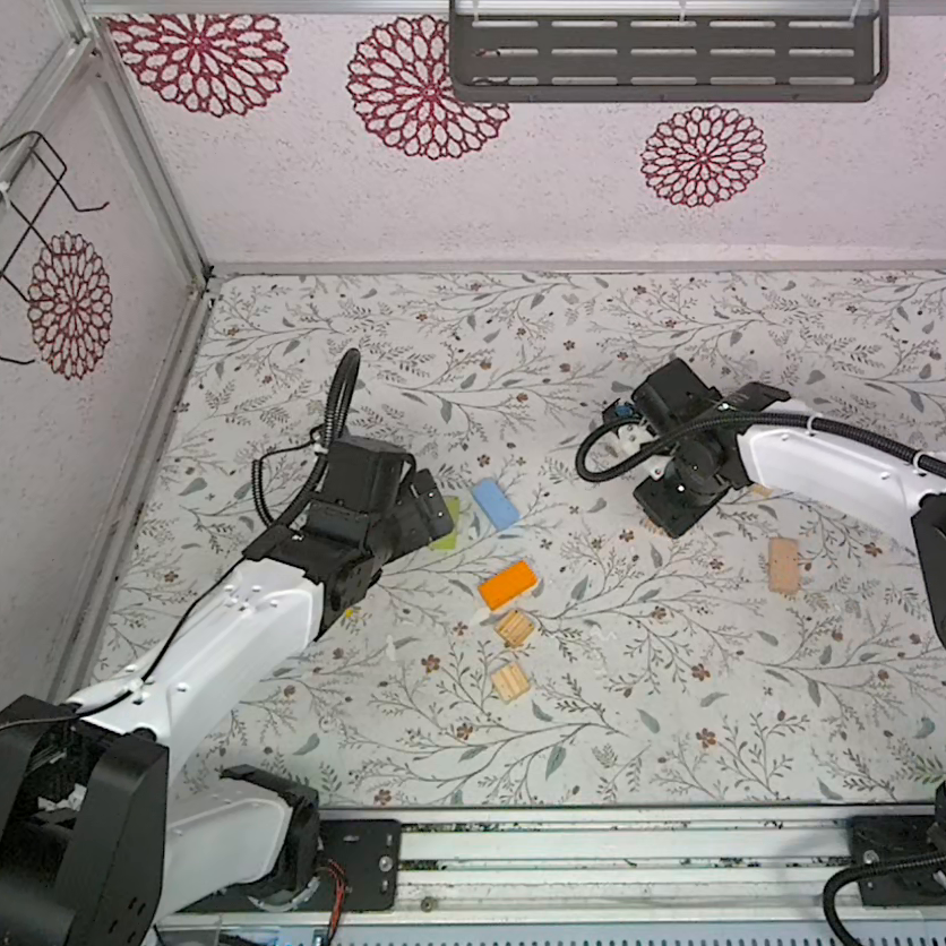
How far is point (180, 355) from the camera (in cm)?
119.2
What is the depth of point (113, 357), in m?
1.064
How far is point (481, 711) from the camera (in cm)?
84.4
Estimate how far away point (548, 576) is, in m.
0.940
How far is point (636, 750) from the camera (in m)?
0.823
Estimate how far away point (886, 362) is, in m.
1.135
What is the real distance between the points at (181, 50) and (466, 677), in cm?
79.8
